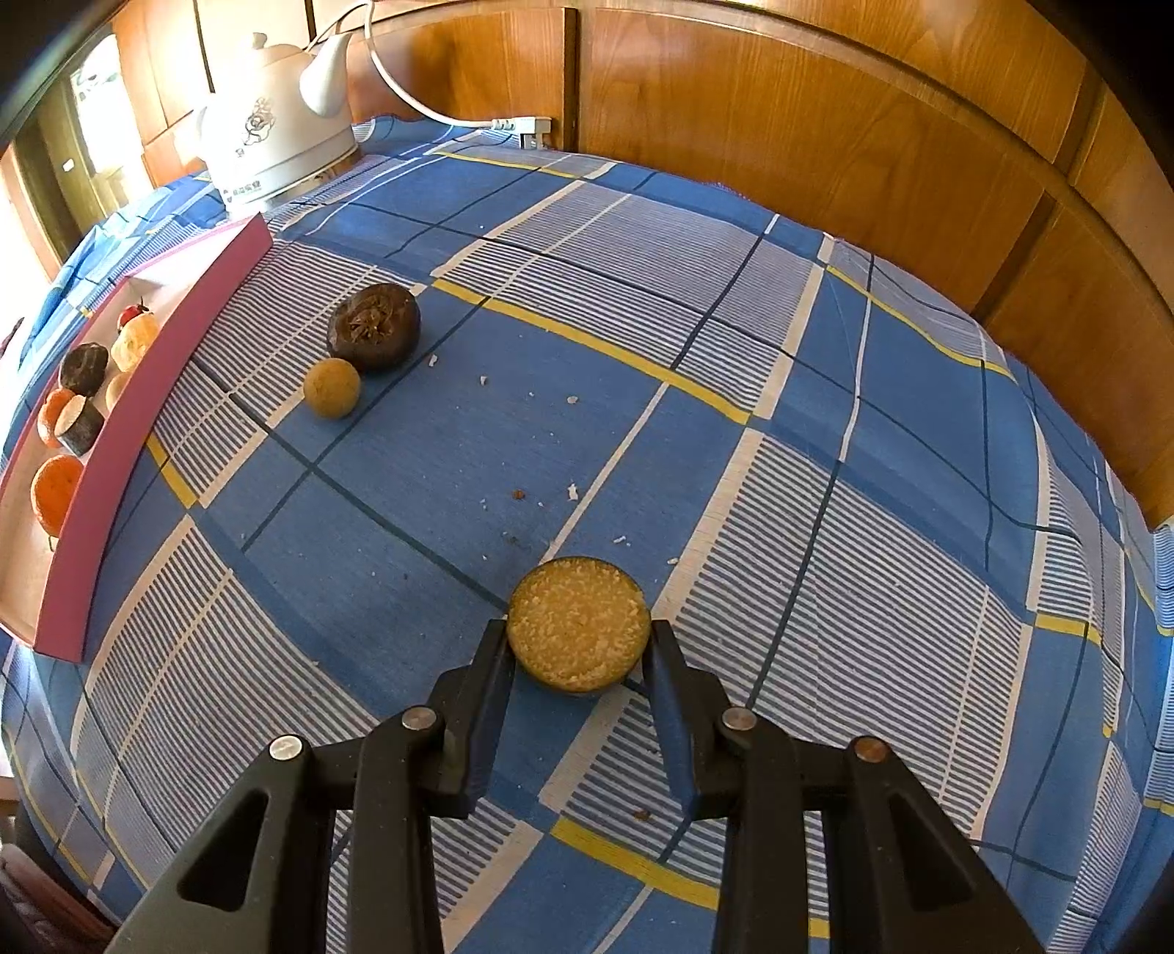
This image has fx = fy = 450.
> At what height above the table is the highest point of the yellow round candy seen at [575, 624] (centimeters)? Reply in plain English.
Measured up from the table, the highest point of the yellow round candy seen at [575, 624] is at 2.3 centimeters.
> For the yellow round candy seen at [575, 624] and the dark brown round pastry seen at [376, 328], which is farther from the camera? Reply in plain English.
Ranking the yellow round candy seen at [575, 624] and the dark brown round pastry seen at [376, 328] by depth, the farther comes out as the dark brown round pastry.
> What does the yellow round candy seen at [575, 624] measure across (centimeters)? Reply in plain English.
The real-world width of the yellow round candy seen at [575, 624] is close to 3.5 centimeters.
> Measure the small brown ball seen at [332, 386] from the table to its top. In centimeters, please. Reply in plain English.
The small brown ball seen at [332, 386] rises 1.9 centimeters from the table.
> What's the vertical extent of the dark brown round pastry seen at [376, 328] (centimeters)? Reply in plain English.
The dark brown round pastry seen at [376, 328] stands 2.2 centimeters high.
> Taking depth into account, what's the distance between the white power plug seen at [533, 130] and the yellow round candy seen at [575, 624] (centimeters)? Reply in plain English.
The vector from the white power plug seen at [533, 130] to the yellow round candy seen at [575, 624] has a length of 39.7 centimeters.
